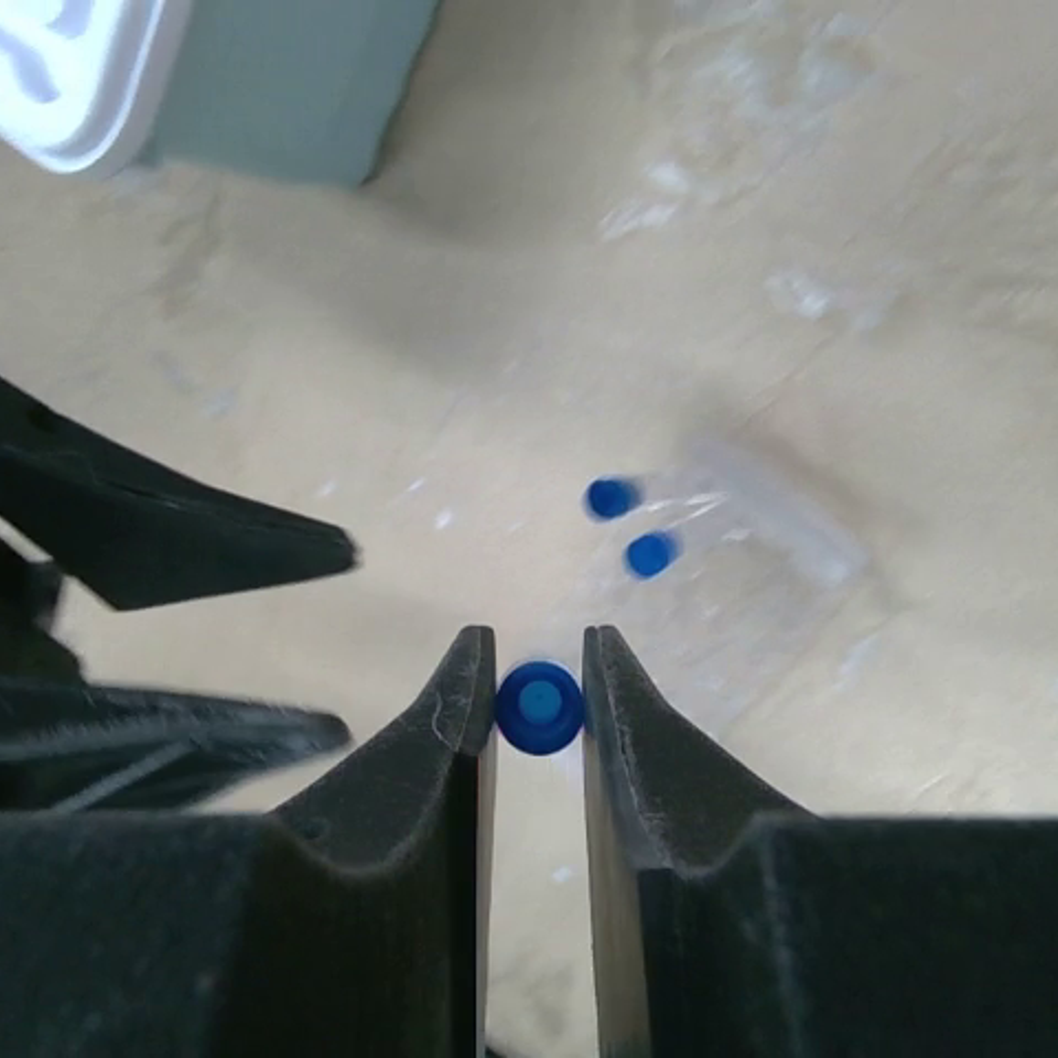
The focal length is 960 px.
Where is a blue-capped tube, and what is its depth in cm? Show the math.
Location: (538, 706)
Edges: (540, 662), (540, 754)
Apparent size = 754 - 662 = 92 px
Actual size ≈ 1.2 cm
Distance from the camera = focal length * actual size / apparent size = 960 * 1.2 / 92 = 12.5 cm
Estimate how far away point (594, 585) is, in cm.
40.0
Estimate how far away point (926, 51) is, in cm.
32.2
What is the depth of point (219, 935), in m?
0.03
